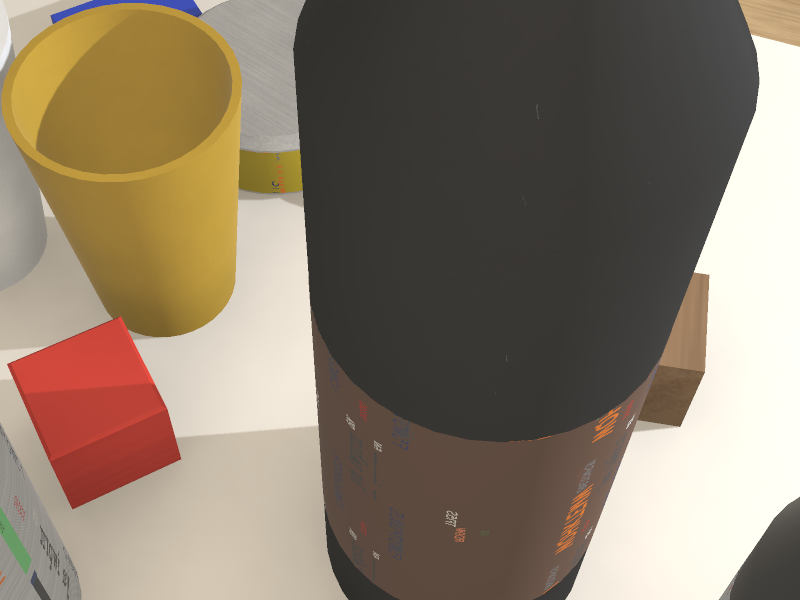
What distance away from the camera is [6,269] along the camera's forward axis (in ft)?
1.566

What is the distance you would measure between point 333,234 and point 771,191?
31.7cm

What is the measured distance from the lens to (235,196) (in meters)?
0.437

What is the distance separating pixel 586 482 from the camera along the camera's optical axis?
322mm

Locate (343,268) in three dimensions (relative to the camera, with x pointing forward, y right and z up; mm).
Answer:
(257, -11, 6)

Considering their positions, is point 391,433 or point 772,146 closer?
point 391,433

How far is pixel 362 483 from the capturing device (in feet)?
1.092

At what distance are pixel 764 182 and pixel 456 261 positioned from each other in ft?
1.075

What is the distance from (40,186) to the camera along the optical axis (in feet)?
1.333

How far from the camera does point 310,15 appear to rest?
0.238m

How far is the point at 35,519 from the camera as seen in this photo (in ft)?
1.172

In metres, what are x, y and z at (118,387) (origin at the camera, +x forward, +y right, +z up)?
(0.420, -0.092, -0.029)

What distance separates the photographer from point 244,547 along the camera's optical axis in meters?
0.433

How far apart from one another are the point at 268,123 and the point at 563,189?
0.288 meters

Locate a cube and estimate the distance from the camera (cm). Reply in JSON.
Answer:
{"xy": [96, 411], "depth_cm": 41.5}

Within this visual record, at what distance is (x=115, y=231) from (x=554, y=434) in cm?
18.1

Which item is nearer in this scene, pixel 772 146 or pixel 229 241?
pixel 229 241

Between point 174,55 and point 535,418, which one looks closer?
point 535,418
